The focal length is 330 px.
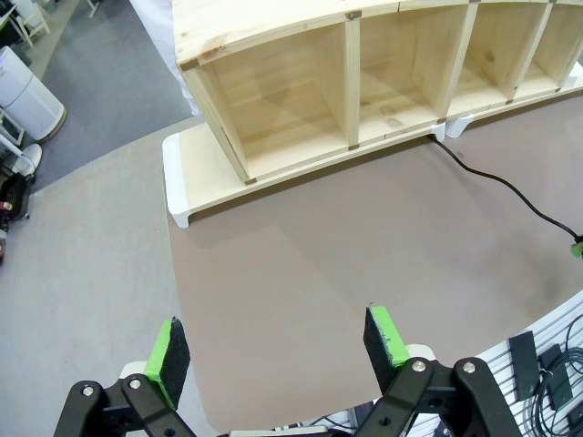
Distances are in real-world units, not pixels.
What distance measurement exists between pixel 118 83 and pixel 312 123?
228.9 cm

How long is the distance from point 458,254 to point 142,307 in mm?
1446

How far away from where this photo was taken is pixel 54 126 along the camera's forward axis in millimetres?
2069

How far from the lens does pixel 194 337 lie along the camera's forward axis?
1.779 feet

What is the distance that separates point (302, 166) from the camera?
1.868 ft

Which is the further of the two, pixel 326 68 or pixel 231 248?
pixel 231 248

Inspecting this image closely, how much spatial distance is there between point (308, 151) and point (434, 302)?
33.6cm

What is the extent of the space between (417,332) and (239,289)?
0.31m

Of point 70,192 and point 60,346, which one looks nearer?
point 60,346

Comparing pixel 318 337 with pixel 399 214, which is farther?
pixel 399 214

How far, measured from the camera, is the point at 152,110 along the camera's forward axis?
1.97 meters

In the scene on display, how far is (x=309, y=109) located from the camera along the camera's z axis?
60.3 centimetres

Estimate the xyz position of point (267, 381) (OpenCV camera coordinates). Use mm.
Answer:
(-39, 259, 497)

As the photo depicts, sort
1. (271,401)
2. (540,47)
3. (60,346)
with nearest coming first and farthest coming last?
(271,401) < (540,47) < (60,346)

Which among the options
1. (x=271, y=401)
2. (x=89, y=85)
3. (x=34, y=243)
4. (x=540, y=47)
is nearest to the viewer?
(x=271, y=401)

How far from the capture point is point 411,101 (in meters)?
0.58

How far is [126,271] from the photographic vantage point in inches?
61.63

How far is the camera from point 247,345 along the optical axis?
20.69 inches

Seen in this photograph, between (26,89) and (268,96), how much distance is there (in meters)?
2.23

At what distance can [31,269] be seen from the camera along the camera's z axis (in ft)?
5.49

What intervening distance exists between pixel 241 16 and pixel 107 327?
1.63 metres

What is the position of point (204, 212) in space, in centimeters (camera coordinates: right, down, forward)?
(-17.0, -2.1, 63.1)

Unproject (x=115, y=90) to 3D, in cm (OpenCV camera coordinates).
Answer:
(-135.0, -101.9, 214.2)
